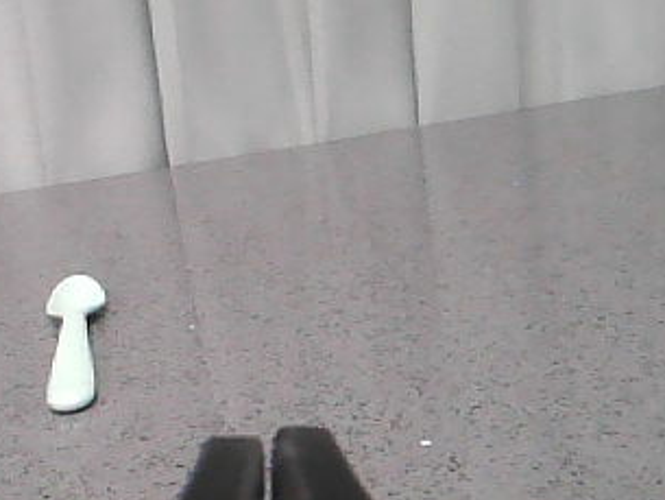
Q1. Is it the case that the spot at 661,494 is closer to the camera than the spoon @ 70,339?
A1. Yes

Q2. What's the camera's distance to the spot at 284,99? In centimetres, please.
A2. Around 96 cm

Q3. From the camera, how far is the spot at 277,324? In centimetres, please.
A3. Around 56 cm

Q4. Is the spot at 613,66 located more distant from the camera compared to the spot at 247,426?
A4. Yes

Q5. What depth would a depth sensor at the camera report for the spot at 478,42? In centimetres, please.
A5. Around 97 cm

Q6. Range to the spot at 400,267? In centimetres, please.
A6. Around 62 cm

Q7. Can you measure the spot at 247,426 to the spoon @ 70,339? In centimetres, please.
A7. Around 13 cm

